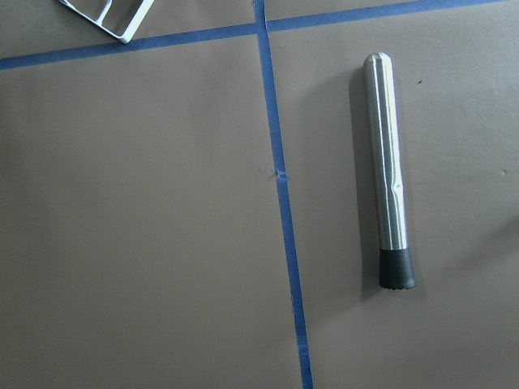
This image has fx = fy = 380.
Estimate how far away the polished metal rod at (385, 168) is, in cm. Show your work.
Real span ≈ 20.7 cm
Opposite edges: (373, 54), (398, 288)
Apparent span = √((398 − 373)² + (288 − 54)²) = 235 px
Distance = focal length × real span / apparent span = 380 × 20.7 / 235 = 33.5 cm
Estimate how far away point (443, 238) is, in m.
0.354
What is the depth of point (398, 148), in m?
0.334
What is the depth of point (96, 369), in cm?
36.3
